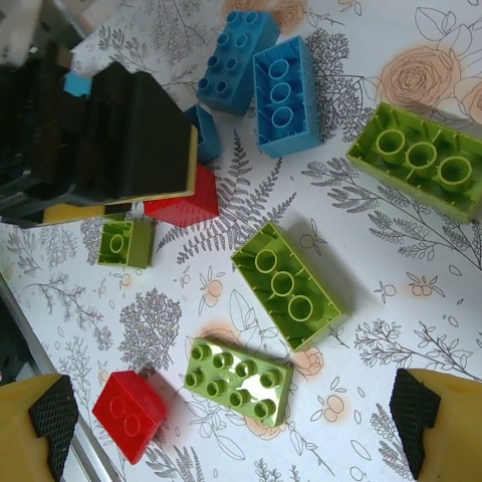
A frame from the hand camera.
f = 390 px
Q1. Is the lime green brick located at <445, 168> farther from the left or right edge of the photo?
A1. Left.

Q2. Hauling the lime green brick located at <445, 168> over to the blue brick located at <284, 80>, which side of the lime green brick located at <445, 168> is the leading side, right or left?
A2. Left.

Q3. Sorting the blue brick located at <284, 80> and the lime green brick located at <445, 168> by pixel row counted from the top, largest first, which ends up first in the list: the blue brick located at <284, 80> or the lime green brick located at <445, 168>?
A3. The lime green brick.

